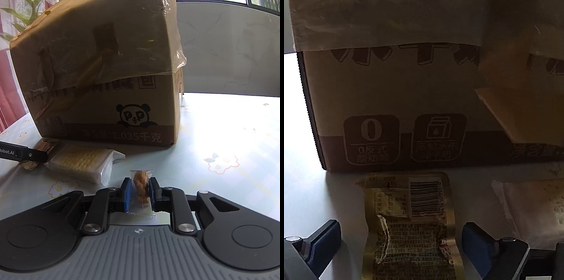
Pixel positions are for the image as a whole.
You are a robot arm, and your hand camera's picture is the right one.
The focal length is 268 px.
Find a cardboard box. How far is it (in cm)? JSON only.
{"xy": [477, 72], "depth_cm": 14.2}
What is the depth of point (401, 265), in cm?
14.3
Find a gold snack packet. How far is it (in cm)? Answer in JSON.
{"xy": [411, 232], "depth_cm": 15.6}
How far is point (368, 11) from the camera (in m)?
0.11
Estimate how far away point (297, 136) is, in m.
0.23
